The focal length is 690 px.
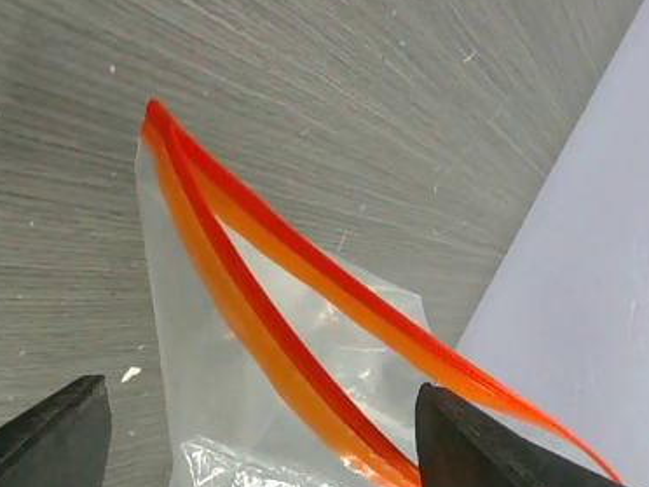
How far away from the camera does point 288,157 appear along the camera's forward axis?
31.0cm

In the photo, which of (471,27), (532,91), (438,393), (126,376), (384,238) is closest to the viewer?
(438,393)

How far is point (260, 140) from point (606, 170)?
1.840 feet

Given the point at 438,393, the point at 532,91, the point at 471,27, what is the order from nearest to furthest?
1. the point at 438,393
2. the point at 471,27
3. the point at 532,91

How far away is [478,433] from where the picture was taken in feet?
0.36

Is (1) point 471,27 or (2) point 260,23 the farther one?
(1) point 471,27

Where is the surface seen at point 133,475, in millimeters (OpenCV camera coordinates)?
(-93, 113, 318)

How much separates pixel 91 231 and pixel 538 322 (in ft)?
2.04

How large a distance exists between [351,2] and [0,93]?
164 mm

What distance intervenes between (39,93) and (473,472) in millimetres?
155

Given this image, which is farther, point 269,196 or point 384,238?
point 384,238

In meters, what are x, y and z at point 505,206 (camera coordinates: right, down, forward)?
(0.163, -0.032, 0.641)

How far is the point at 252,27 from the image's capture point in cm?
25.3

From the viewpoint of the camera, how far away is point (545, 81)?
0.56 meters

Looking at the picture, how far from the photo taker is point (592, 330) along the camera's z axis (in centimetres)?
73.6

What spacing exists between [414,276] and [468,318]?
22.7cm

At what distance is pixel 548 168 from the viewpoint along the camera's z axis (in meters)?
0.70

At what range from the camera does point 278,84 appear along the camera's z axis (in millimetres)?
281

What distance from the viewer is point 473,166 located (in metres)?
0.52

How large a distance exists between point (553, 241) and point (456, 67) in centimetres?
40.0

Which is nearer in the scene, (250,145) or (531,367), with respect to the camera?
(250,145)

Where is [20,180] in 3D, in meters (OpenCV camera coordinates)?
(-0.090, -0.019, 0.197)

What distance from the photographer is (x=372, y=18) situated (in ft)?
1.04
